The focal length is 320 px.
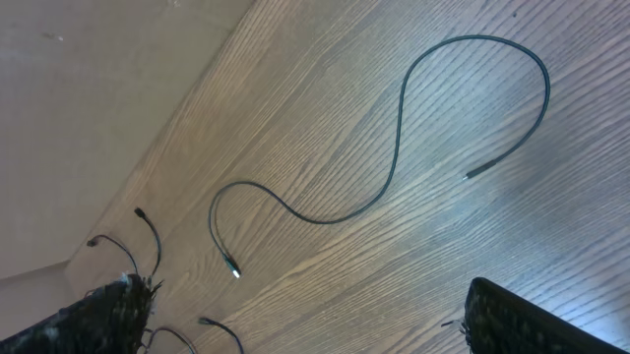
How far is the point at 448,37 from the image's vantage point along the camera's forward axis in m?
0.386

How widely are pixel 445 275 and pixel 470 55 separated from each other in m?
0.280

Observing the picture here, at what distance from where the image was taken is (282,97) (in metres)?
0.506

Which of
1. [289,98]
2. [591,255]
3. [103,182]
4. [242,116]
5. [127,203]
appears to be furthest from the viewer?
[127,203]

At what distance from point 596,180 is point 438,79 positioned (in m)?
0.201

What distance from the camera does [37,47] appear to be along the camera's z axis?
380mm

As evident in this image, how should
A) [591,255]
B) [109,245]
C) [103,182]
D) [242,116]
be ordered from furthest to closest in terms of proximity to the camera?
[109,245]
[103,182]
[242,116]
[591,255]

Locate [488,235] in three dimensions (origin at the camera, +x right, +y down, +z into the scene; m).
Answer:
(0.218, 0.074, 0.391)

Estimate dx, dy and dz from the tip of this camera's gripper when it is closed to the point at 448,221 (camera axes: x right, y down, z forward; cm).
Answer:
(17.6, 2.5, 31.7)

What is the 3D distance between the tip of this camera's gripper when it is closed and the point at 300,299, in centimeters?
47.2

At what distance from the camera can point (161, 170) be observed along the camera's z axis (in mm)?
660

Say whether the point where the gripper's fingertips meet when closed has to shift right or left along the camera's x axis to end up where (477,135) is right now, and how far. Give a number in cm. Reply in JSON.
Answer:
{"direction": "right", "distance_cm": 20.1}

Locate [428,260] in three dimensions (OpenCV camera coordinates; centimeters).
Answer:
(15.7, 11.4, 42.9)

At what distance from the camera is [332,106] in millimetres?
468

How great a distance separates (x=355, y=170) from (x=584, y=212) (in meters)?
0.266

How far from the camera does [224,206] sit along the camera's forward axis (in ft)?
1.935

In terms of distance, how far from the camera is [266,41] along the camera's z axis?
0.507m

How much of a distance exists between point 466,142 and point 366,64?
0.166 meters

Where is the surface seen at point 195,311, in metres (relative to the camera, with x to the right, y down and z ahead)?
(-0.244, 0.283, 0.663)

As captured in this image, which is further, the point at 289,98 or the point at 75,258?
the point at 75,258

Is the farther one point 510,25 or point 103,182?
point 103,182

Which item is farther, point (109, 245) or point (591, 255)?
point (109, 245)

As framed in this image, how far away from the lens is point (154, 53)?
0.485 meters

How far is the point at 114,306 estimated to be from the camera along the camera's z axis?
7.7 centimetres

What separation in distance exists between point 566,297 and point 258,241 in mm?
434

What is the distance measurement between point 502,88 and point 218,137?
44.5 cm

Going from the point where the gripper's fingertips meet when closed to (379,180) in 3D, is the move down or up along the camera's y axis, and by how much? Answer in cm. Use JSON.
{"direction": "up", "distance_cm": 2.8}
